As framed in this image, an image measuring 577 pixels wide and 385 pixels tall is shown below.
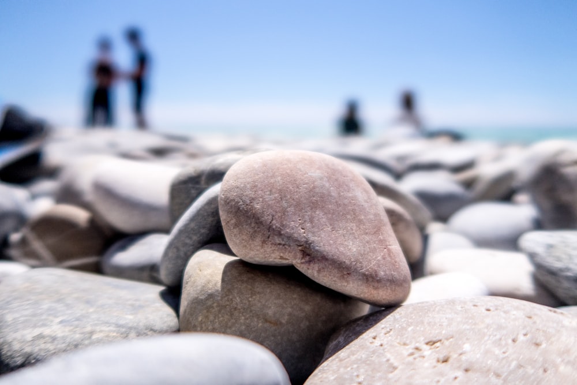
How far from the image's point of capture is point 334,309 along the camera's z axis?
1.57 metres

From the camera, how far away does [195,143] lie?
823 cm

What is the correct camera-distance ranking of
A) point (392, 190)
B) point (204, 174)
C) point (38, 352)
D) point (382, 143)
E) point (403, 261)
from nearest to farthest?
point (38, 352), point (403, 261), point (204, 174), point (392, 190), point (382, 143)

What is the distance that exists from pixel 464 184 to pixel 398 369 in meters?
4.06

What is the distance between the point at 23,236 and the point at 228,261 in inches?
81.7

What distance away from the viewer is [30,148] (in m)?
5.16

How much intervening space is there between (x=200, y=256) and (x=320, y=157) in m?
0.65

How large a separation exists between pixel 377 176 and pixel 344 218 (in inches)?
46.8

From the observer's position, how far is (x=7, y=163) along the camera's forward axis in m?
4.86

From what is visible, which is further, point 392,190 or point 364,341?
point 392,190

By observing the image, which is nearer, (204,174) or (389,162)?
(204,174)

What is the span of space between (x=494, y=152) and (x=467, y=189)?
3255 mm

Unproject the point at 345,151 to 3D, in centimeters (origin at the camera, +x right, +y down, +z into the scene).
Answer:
(58, -41, 407)

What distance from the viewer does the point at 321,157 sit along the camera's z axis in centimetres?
164

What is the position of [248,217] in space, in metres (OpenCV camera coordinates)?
(-0.14, 0.09, 1.40)

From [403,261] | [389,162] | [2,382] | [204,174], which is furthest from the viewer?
[389,162]

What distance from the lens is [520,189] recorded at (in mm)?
3662

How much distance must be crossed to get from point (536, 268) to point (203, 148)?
5.99 meters

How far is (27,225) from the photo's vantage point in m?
2.91

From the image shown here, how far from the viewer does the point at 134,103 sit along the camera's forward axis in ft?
30.9

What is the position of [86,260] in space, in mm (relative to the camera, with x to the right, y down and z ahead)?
(-1360, 455, 2723)

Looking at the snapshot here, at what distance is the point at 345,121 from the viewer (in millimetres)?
11734

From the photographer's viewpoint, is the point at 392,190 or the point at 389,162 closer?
the point at 392,190
